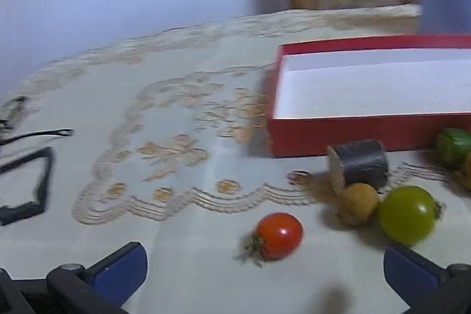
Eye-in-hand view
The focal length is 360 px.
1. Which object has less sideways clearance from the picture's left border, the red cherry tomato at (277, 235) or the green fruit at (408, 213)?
The red cherry tomato
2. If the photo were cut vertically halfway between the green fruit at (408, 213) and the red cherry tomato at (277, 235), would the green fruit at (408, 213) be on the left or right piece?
Right
